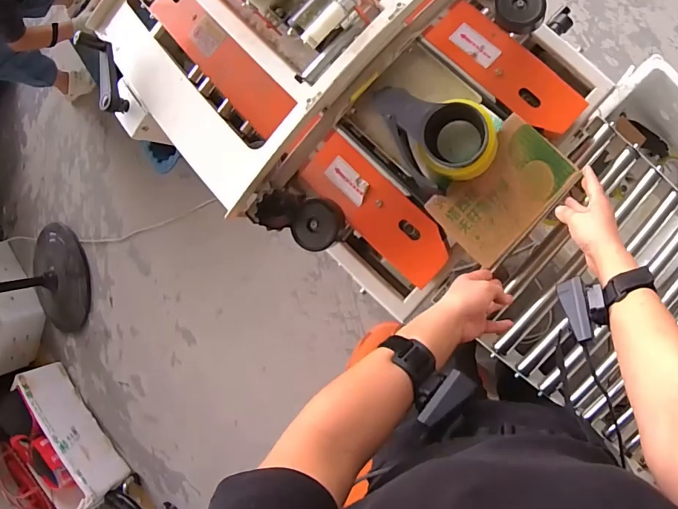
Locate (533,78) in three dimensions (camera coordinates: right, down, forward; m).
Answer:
(0.271, -0.256, 0.581)

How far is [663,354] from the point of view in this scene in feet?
1.005

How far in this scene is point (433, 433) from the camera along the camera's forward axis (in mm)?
416

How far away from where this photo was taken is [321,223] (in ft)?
2.215

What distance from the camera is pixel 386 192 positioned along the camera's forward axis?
674 millimetres

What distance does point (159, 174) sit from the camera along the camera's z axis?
1.589 m

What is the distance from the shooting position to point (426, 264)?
66.3cm

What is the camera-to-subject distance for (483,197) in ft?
1.927

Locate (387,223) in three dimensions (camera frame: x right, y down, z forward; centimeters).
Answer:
(7.2, -4.5, 67.6)

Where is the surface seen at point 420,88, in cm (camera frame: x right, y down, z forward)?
(10.4, -22.6, 59.0)

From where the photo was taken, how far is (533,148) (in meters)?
0.558

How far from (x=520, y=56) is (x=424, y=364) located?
0.461m

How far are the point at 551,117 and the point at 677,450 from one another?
19.33 inches

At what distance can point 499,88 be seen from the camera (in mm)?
599

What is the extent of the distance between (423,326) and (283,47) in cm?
47.5
